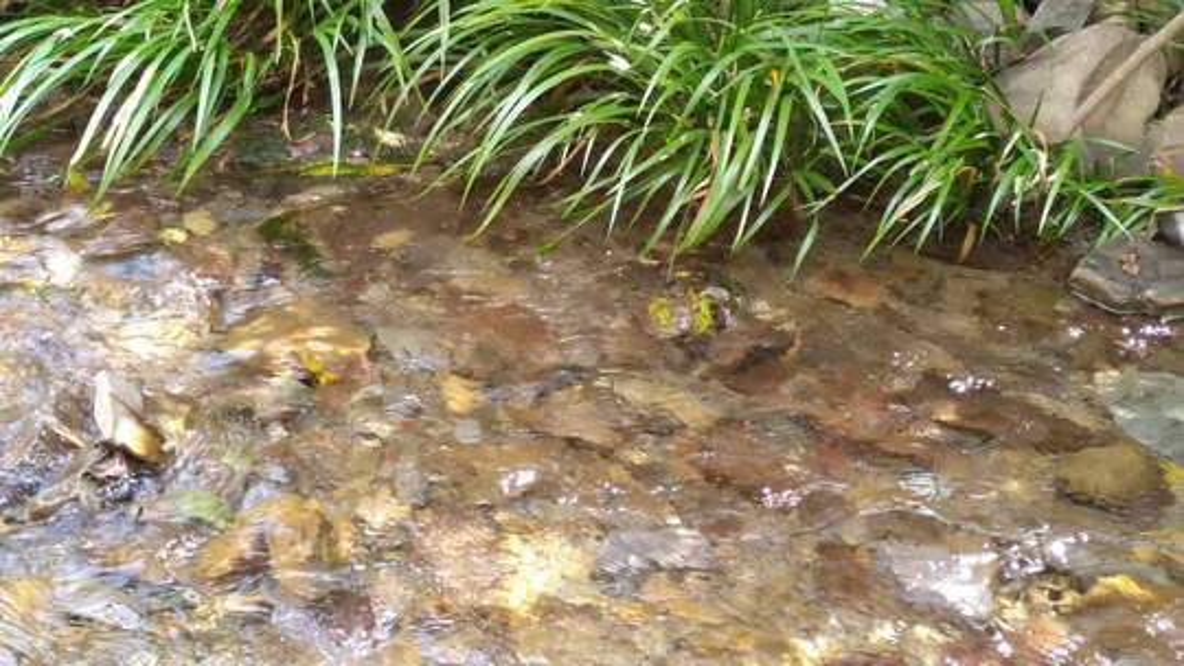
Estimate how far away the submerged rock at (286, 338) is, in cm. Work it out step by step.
Edges: (225, 332), (368, 361)
Real size ≈ 31.5 cm
Apparent size = √((368 − 225)² + (361 − 332)²) = 146 px
Focal length ≈ 1190 px
Distance = focal length × real size / apparent size = 1190 × 31.5 / 146 = 256.7 cm
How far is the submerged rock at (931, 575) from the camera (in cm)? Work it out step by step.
Edges: (876, 550), (1001, 566)
Real size ≈ 21.4 cm
Apparent size = √((1001 − 876)² + (566 − 550)²) = 126 px
Distance = focal length × real size / apparent size = 1190 × 21.4 / 126 = 202.1 cm
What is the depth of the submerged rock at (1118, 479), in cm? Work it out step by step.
Edges: (1057, 487), (1162, 468)
Real size ≈ 20.5 cm
Apparent size = √((1162 − 1057)² + (487 − 468)²) = 107 px
Distance = focal length × real size / apparent size = 1190 × 20.5 / 107 = 228.0 cm
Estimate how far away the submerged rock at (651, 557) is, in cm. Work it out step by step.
Edges: (595, 561), (713, 557)
Real size ≈ 20.6 cm
Apparent size = √((713 − 595)² + (561 − 557)²) = 118 px
Distance = focal length × real size / apparent size = 1190 × 20.6 / 118 = 207.7 cm
